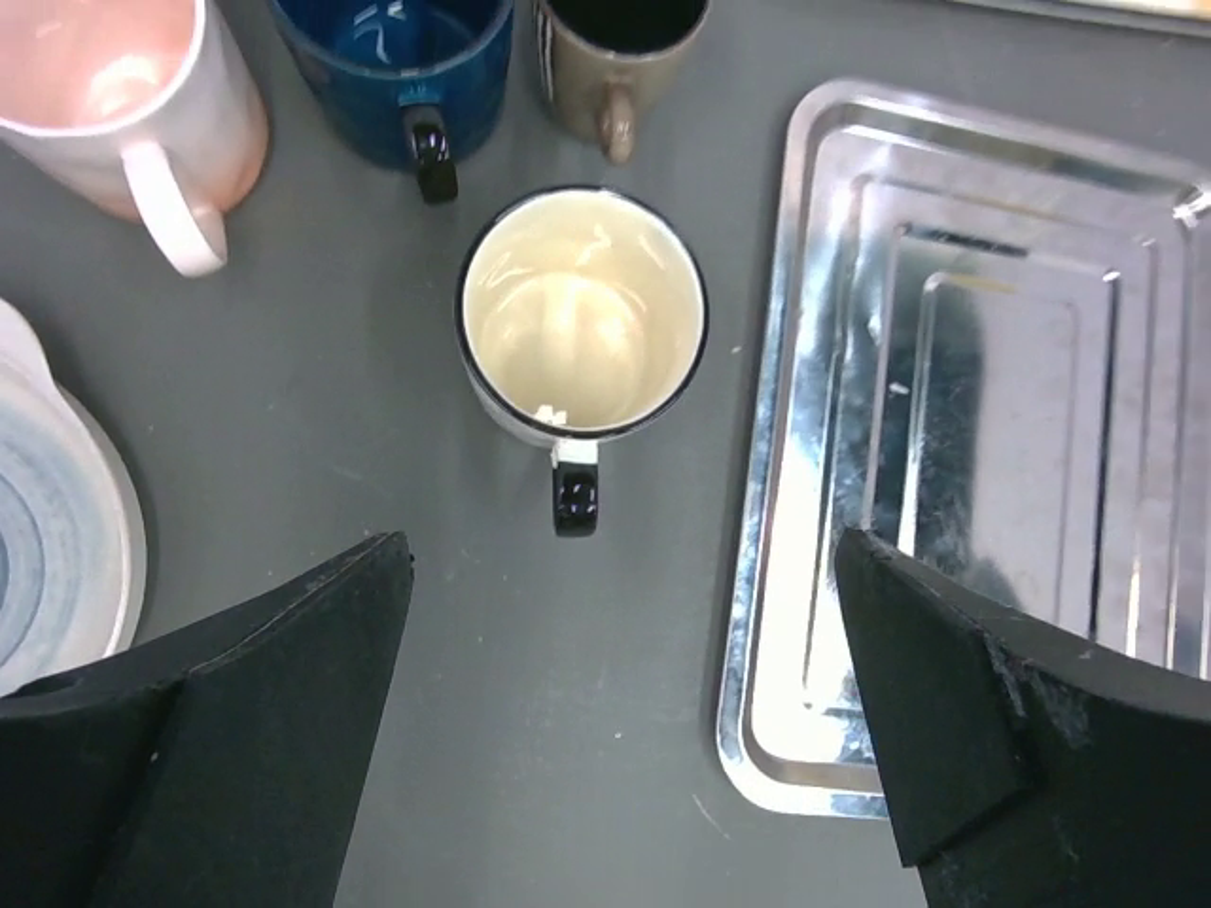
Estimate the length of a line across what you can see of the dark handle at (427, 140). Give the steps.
Actual size ≈ 3.4 cm
Opposite edges: (419, 106), (443, 201)
Size in the image = √((443 - 419)² + (201 - 106)²) = 98 px
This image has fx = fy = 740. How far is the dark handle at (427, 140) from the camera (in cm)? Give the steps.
Distance from the camera = focal length × actual size / size in the image = 740 × 3.4 / 98 = 25.7 cm
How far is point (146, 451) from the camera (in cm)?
30.7
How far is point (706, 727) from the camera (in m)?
0.336
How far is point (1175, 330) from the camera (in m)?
0.394
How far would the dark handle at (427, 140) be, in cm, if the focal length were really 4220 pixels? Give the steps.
Distance from the camera = focal length × actual size / size in the image = 4220 × 3.4 / 98 = 146.4 cm
